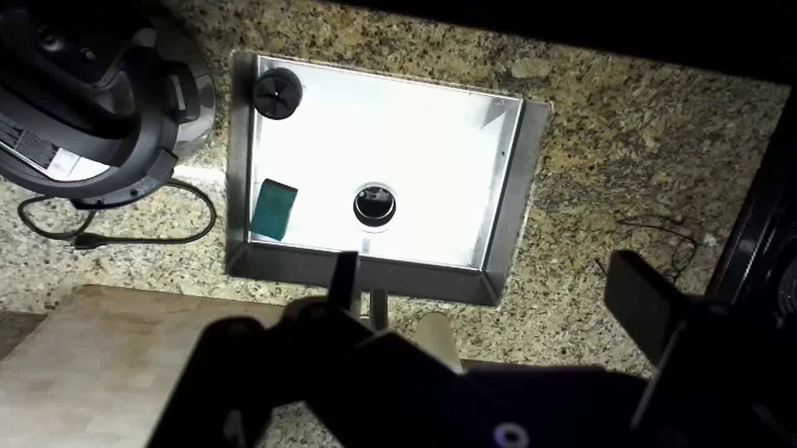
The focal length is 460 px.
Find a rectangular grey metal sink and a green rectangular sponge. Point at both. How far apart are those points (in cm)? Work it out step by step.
Rectangular grey metal sink: at (514, 187), depth ≈ 87.9 cm
Green rectangular sponge: at (274, 209), depth ≈ 94.6 cm
Difference across the image ≈ 48.3 cm
Depth difference = 94.6 − 87.9 = 6.7 cm
Straight-line distance = √(difference across the image² + depth difference²) = √(48.3² + 6.7²) = 48.8 cm
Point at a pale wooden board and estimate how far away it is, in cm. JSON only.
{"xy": [94, 373], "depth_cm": 65.9}
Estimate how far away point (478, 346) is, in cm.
91.4
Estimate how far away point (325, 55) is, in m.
0.71
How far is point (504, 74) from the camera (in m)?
0.74
